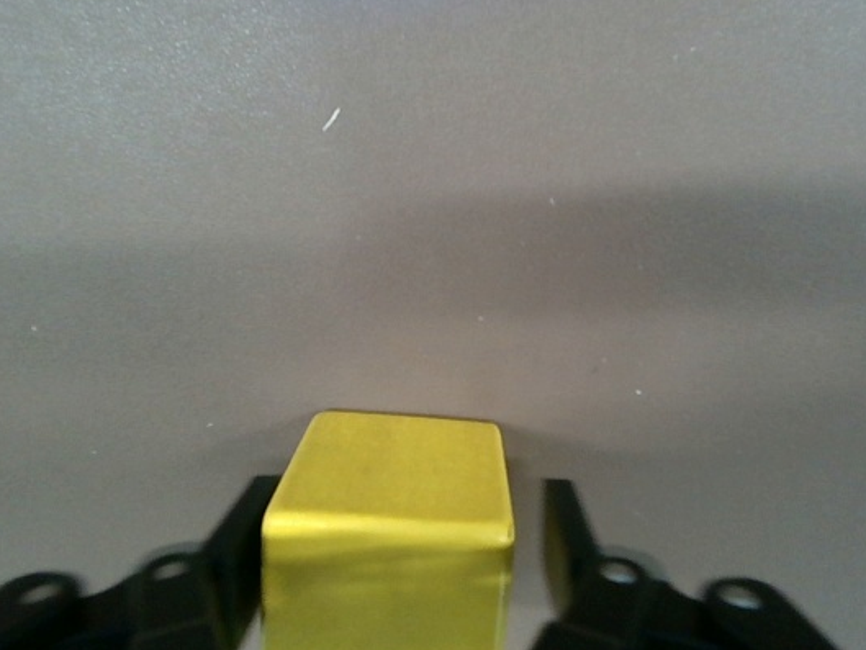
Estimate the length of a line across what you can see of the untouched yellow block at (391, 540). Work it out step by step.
Actual span ≈ 5.0 cm
Edges: (264, 540), (513, 540)
Span in pixels = 513 − 264 = 249 px
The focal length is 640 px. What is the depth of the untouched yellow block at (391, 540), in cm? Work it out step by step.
Depth = focal length × actual span / span in pixels = 640 × 5.0 / 249 = 12.9 cm
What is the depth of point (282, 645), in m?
0.129
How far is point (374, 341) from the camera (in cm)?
16.3
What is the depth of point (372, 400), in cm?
16.7
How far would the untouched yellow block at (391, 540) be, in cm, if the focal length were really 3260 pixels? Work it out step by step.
Depth = focal length × actual span / span in pixels = 3260 × 5.0 / 249 = 65.5 cm
